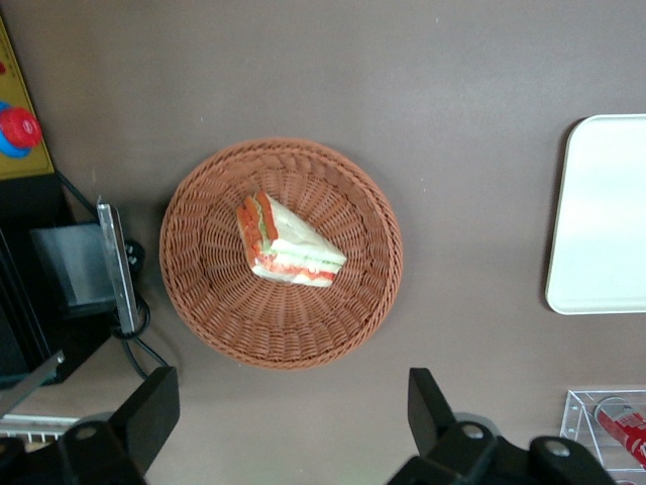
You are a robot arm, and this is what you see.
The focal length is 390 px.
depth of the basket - 522 millimetres
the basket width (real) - 291 millimetres
